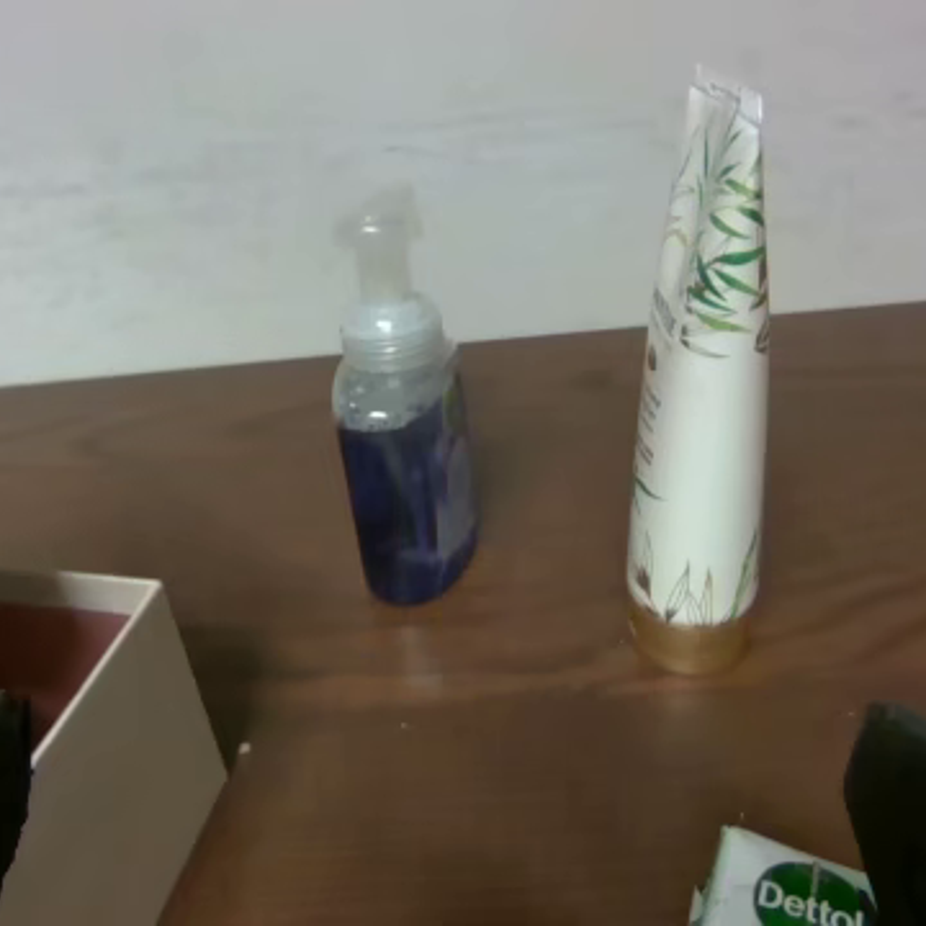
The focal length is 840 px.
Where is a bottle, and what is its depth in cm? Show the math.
Pixel: (399, 399)
Edges: (336, 407), (458, 388)
Apparent size = sqrt((458 - 336)**2 + (407 - 388)**2) = 123 px
True size ~ 5.1 cm
Depth = focal length * true size / apparent size = 840 * 5.1 / 123 = 34.8 cm
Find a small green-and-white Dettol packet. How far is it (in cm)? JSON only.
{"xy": [778, 886], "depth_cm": 21.6}
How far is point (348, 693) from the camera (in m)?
0.331
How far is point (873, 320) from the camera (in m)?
0.574
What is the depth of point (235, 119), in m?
0.517
